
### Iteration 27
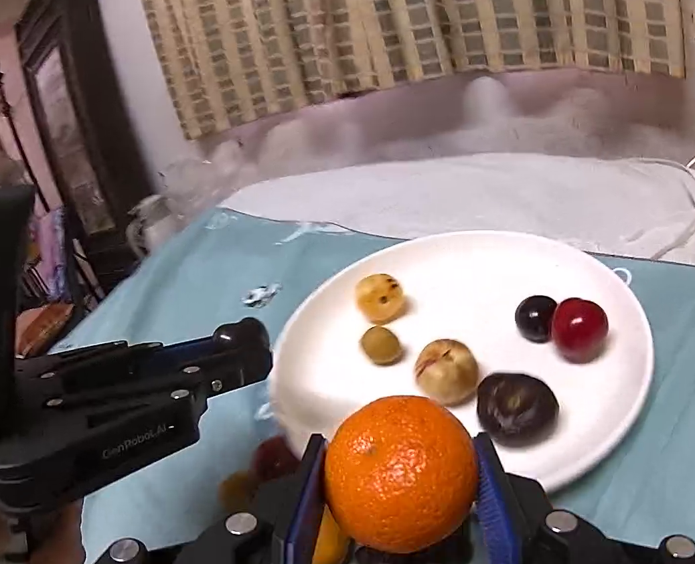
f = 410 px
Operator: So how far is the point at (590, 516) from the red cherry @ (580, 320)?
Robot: 0.12 meters.
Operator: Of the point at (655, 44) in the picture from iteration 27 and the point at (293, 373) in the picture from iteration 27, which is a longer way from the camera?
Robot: The point at (655, 44) in the picture from iteration 27.
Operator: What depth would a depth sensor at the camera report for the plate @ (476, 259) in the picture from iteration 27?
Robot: 0.34 meters.

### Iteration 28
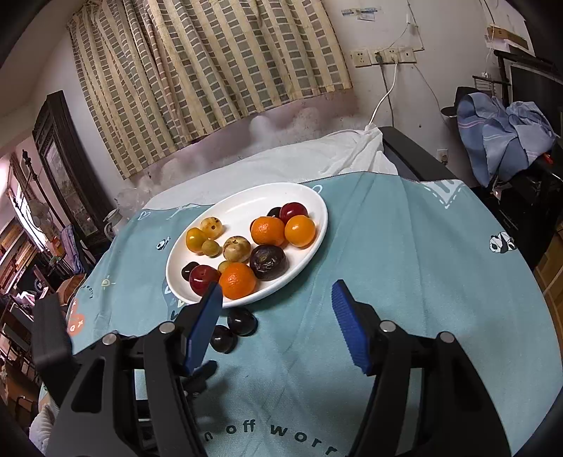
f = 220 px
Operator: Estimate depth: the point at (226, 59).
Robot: 0.77 meters.
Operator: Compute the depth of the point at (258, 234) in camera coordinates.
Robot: 0.27 meters.
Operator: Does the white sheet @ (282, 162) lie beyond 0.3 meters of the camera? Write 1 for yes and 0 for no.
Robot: 1
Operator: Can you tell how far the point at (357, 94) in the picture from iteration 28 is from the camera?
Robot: 0.85 meters.
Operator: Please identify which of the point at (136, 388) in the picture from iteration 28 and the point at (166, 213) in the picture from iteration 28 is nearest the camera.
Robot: The point at (136, 388) in the picture from iteration 28.
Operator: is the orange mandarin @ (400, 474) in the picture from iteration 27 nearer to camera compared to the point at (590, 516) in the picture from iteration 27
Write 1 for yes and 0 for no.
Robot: 1
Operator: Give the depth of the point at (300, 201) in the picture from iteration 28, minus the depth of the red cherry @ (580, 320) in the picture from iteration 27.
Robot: 0.12 meters.
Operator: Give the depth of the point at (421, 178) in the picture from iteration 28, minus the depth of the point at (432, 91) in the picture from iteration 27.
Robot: -0.68 meters.
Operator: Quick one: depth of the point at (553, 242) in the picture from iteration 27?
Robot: 0.30 meters.
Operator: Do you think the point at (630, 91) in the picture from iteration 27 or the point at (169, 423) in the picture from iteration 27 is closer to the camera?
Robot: The point at (169, 423) in the picture from iteration 27.
